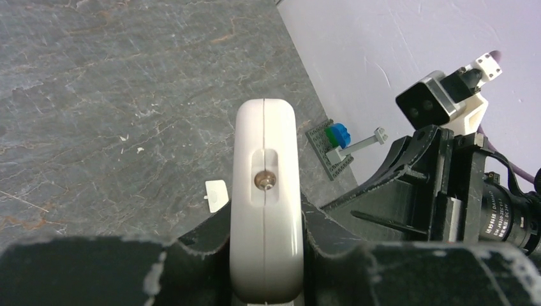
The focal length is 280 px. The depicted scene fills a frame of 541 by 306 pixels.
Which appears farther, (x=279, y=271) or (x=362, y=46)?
(x=362, y=46)

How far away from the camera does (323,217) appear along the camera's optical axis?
0.100 metres

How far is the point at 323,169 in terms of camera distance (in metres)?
0.642

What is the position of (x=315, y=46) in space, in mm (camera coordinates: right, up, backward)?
(113, 298, -764)

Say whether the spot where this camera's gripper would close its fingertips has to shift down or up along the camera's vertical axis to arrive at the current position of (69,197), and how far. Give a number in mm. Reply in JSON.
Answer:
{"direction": "down", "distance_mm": 29}

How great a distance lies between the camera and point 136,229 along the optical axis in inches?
13.19

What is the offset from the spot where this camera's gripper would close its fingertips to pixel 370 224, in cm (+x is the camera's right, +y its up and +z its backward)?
(6.6, -2.8, -3.5)

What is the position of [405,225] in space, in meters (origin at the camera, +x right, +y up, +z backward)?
(0.087, -0.049, -0.183)

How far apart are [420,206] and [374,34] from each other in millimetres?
592

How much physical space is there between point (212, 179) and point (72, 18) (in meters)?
0.294

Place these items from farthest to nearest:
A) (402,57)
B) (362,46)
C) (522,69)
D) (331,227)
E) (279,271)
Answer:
(362,46), (402,57), (522,69), (331,227), (279,271)

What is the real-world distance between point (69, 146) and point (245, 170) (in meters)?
0.340

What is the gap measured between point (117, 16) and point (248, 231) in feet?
1.577

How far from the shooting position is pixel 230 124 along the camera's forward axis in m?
0.498

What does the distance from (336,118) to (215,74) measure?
0.375 meters

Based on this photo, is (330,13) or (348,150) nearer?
(348,150)

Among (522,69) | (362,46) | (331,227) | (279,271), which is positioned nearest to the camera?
(279,271)

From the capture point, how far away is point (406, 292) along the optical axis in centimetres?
2.9

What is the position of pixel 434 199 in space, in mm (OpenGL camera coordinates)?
(106, -31, -181)

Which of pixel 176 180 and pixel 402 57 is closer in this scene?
pixel 176 180

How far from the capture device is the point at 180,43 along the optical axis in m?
0.485

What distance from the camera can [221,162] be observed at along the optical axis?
1.490 ft

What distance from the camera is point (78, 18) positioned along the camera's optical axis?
1.229 feet

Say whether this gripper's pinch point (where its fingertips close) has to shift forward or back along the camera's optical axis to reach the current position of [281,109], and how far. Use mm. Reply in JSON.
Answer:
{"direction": "back", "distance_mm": 73}

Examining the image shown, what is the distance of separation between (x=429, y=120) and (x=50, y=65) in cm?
42.7

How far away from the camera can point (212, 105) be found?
19.10 inches

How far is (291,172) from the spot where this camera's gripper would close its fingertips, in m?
0.083
